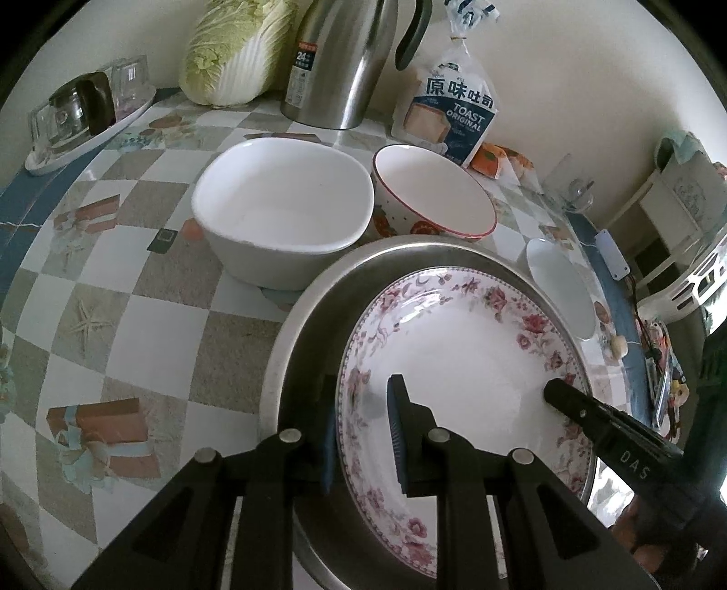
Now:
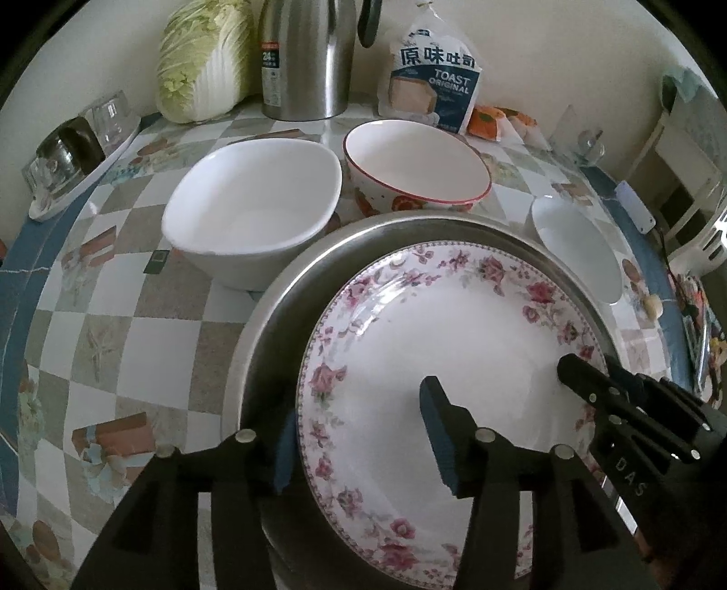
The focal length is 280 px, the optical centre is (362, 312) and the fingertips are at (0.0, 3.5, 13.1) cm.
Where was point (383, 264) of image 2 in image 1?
[411, 280]
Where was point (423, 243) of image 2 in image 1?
[444, 267]
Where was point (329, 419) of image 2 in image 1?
[356, 419]
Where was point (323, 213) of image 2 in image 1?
[357, 225]
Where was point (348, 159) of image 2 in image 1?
[377, 177]
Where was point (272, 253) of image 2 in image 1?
[304, 255]
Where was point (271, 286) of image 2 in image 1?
[312, 284]
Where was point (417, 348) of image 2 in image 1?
[428, 360]
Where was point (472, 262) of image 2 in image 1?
[480, 289]
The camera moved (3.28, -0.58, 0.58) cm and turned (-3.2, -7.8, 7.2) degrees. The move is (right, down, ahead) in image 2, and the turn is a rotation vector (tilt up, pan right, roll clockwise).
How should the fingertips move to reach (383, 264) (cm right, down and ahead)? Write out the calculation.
In image 1: (411, 280)
Lens distortion: small
Corrected for the turn = (411, 280) rotated by (3.2, 7.8, -7.2) degrees = (446, 254)
Disparity in x = 446 - 383 = 63 px
Pixels from centre = 446 - 362 = 84 px
Depth = (focal length * move right - pixels from centre * move ahead) / disparity = (280 * 3.28 - 84 * 0.58) / 63 = (918.4 - 48.72) / 63 = 869.68 / 63 = 13.8 cm
Right of the camera = (x - centre x) * depth / focal length = (383 - 362) * 13.8 / 280 = 1.0 cm
Down from the camera = (y - centre y) * depth / focal length = (264 - 312) * 13.8 / 280 = -2.4 cm
From the fingertips = (right, down, depth) - fingertips = (1.0, -2.4, 13.8) - (0.0, 3.5, 13.1) = (1.0, -5.9, 0.7) cm
Would closing now pinch that exact spot? no
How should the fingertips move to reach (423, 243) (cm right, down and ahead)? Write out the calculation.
In image 1: (444, 267)
Lens distortion: small
Corrected for the turn = (444, 267) rotated by (3.2, 7.8, -7.2) degrees = (481, 235)
Disparity in x = 481 - 423 = 58 px
Pixels from centre = 481 - 362 = 119 px
Depth = (focal length * move right - pixels from centre * move ahead) / disparity = (280 * 3.28 - 119 * 0.58) / 58 = (918.4 - 69.02) / 58 = 849.38 / 58 = 14.6 cm
Right of the camera ≈ 3.3 cm
Down from the camera ≈ -3.7 cm
From the fingertips = (right, down, depth) - fingertips = (3.3, -3.7, 14.6) - (0.0, 3.5, 13.1) = (3.3, -7.2, 1.5) cm
Would closing now pinch that exact spot? no
